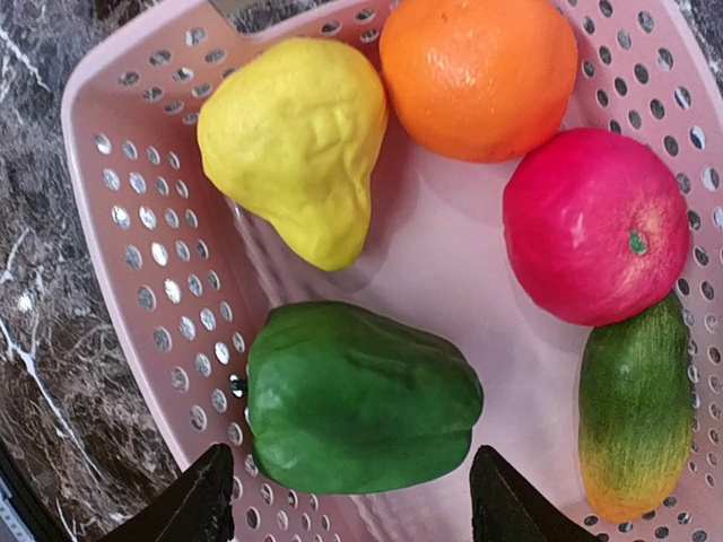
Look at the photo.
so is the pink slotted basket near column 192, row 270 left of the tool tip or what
yes
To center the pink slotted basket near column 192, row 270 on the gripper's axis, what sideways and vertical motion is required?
Move the gripper 0.066 m left and 0.023 m up.
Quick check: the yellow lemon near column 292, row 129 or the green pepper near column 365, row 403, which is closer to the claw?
That's the green pepper.
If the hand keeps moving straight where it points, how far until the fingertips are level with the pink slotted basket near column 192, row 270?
0.074 m from the fingertips.
